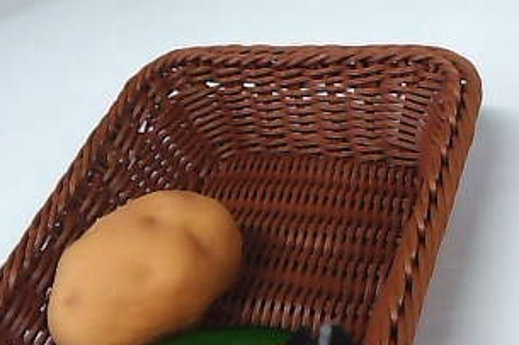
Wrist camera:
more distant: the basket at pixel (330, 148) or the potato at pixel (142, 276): The basket
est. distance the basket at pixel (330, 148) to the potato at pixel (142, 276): 144 millimetres
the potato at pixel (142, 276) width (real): 62 millimetres
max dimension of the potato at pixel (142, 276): 92 millimetres
